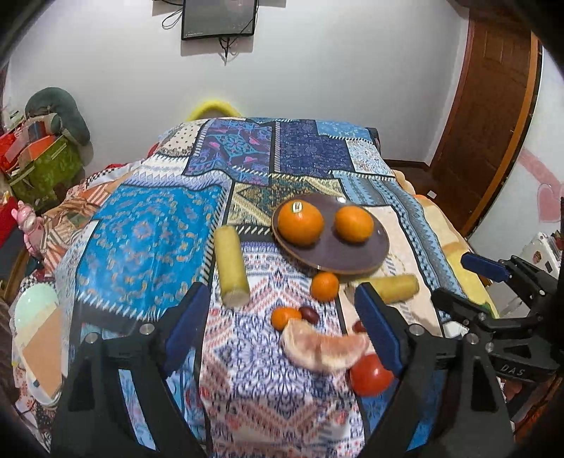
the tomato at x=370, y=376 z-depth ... 0.159m
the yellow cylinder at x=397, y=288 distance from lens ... 0.252m
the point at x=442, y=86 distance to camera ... 1.271m
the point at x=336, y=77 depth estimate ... 1.146m
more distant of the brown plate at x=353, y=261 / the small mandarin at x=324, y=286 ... the brown plate
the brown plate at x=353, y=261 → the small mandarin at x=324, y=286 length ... 0.073m
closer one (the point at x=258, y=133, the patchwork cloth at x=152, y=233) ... the patchwork cloth at x=152, y=233
